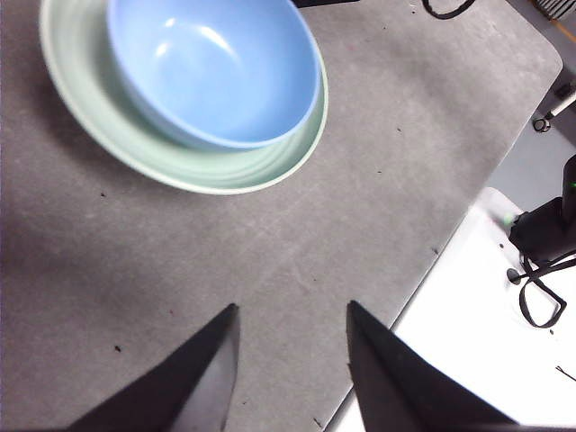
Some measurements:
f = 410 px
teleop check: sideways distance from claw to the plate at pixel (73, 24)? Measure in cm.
Left by 17.2 cm.
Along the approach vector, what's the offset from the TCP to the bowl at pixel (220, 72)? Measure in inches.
Approx. 11.0 in.
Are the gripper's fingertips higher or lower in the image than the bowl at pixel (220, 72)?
Lower.
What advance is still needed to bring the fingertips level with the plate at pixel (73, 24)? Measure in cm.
Approx. 24.3 cm.
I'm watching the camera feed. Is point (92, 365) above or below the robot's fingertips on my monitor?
Below.
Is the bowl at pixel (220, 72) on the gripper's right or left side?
Left.
